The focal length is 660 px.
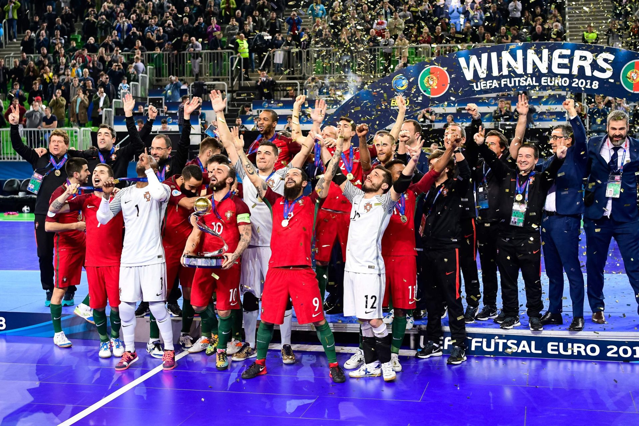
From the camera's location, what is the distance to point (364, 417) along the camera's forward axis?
17.9 ft

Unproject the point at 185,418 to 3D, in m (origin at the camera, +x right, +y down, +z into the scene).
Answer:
(-1.12, 1.71, 5.52)

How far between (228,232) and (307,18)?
1769 cm

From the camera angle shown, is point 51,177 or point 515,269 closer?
point 515,269

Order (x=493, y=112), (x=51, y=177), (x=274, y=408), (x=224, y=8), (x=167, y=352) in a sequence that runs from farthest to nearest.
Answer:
(x=224, y=8) → (x=493, y=112) → (x=51, y=177) → (x=167, y=352) → (x=274, y=408)

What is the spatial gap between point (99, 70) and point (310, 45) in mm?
7776

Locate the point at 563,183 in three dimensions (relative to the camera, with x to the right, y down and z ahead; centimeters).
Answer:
(259, -31, 699)

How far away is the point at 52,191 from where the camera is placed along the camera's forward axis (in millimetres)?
8391

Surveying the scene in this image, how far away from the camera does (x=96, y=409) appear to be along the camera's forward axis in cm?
573

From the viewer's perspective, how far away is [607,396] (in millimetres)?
5820

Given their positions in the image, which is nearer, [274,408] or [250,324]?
[274,408]

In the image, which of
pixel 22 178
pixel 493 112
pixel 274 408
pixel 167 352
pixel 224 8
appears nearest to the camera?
pixel 274 408

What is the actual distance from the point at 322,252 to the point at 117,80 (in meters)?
17.3

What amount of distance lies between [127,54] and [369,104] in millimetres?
17665

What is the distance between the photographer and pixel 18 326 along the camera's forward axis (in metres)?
8.12

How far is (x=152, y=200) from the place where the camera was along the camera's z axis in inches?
269

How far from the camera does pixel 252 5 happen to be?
23.0 meters

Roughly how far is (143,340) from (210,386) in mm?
1840

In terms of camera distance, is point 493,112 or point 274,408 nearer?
point 274,408

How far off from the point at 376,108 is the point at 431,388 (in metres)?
3.56

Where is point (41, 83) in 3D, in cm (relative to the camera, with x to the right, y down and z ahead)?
(-991, -463, 2356)

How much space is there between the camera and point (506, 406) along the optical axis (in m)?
5.64

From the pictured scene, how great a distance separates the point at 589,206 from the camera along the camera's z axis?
703 cm
